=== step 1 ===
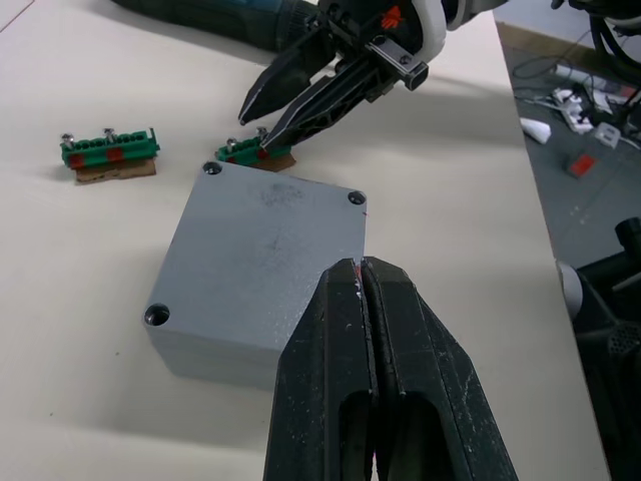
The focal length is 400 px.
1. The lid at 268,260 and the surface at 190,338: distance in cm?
around 3.7 centimetres
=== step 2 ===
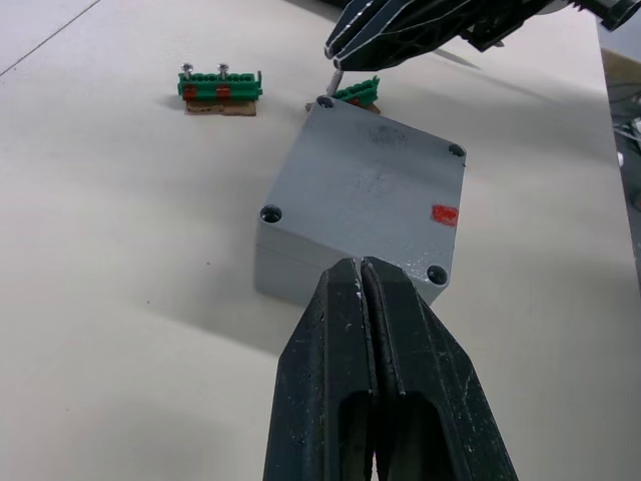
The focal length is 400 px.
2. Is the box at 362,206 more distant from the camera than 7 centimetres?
yep
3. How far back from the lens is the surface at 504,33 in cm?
around 16.1 centimetres
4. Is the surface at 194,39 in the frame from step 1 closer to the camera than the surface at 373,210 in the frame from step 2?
nope
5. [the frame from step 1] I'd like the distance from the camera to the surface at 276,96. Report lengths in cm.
around 21.4 centimetres
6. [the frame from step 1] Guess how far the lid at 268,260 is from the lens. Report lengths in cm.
around 14.0 centimetres
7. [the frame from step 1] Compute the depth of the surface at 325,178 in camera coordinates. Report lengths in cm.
around 21.3 centimetres
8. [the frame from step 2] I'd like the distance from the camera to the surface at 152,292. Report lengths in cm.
around 15.6 centimetres
